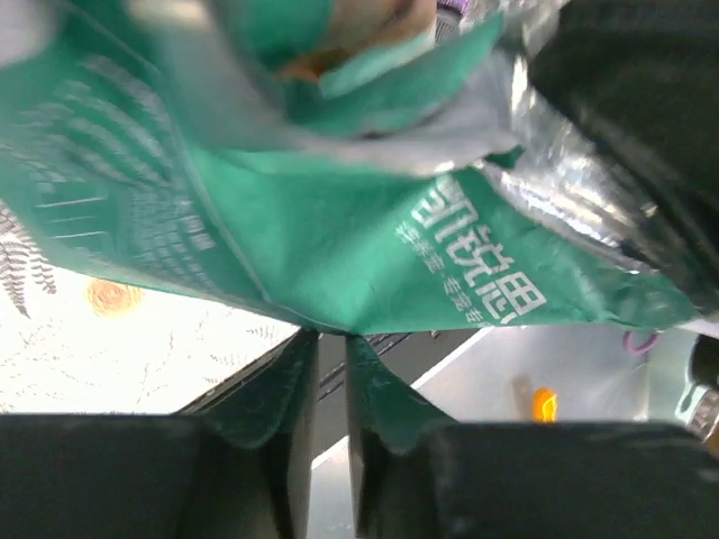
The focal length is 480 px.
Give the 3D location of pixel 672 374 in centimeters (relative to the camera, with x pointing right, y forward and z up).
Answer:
(49.0, 77.3, -16.5)

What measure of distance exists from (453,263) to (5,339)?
32.9cm

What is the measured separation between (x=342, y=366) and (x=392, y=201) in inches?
14.68

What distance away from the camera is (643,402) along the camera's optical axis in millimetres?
807

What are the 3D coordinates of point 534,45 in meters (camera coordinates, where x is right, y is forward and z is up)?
(0.027, 0.076, 0.035)

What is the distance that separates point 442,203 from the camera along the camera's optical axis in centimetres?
10.9

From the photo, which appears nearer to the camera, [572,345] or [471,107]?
[471,107]

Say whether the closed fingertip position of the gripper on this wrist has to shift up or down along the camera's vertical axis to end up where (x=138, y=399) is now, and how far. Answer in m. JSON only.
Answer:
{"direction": "down", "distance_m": 0.082}

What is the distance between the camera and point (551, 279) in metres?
0.11

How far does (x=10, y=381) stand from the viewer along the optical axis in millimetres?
319

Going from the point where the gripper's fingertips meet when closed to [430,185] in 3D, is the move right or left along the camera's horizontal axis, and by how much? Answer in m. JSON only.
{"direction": "right", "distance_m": 0.025}

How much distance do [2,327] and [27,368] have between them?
0.04m

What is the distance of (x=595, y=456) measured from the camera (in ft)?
0.11

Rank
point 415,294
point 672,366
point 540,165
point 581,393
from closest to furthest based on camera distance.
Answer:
point 540,165, point 415,294, point 581,393, point 672,366

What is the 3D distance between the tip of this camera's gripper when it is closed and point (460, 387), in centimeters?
45.3

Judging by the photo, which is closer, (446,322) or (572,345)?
(446,322)

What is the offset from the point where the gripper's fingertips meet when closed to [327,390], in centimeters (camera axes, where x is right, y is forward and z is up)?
(-2.2, 31.6, -9.6)

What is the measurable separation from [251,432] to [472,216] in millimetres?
67

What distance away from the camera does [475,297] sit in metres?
0.12

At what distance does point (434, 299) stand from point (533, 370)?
1.836 ft

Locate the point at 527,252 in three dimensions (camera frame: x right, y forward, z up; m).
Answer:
(0.037, 0.109, 0.004)

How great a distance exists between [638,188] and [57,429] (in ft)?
0.29

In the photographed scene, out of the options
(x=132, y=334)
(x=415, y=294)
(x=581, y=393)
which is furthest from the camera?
(x=581, y=393)

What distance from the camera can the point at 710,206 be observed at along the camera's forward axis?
0.266 ft

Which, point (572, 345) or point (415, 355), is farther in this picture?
point (572, 345)

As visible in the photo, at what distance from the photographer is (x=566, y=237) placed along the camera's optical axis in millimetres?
104

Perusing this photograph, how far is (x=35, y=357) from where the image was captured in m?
0.32
